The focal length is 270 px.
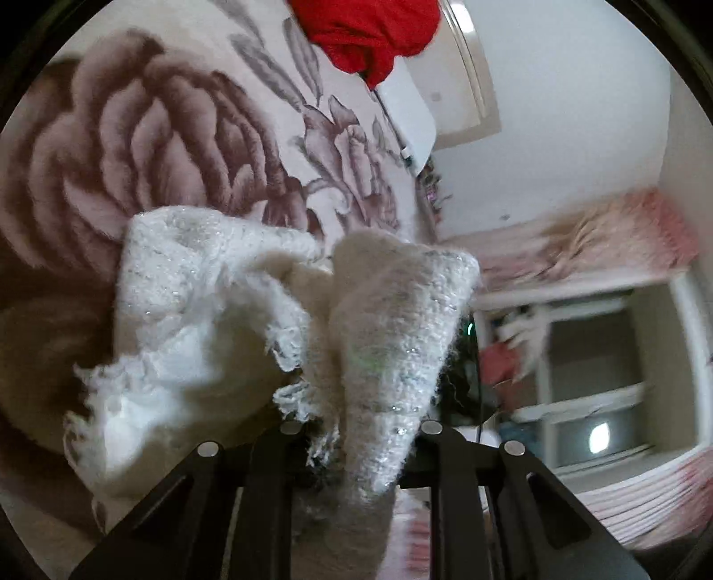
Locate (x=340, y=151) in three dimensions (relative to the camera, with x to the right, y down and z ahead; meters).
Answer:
(-0.030, -0.280, 0.445)

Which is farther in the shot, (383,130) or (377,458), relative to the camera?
(383,130)

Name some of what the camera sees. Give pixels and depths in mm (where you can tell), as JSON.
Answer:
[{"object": "window", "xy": [592, 379]}, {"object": "red garment", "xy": [369, 31]}, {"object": "white fuzzy knit garment", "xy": [200, 312]}, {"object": "flowered blanket", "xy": [156, 133], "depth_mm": 129}]

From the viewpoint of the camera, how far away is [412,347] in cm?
6.9

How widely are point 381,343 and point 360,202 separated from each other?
47.7 centimetres

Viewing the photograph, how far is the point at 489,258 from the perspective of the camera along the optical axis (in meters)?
1.465

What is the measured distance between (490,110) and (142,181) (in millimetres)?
1589

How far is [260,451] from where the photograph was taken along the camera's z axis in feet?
0.218

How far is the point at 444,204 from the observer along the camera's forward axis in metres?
1.725

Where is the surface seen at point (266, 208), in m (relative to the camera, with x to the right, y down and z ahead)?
(-0.091, -0.096, 0.253)

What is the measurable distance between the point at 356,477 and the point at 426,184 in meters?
1.539

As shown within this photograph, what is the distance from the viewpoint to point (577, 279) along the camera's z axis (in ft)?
3.660

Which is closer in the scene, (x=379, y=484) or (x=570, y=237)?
(x=379, y=484)

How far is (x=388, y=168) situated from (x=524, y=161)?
1.247 meters

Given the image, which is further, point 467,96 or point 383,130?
point 467,96

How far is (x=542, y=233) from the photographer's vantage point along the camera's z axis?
1.425 metres

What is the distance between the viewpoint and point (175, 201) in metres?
0.152

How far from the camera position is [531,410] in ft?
5.036
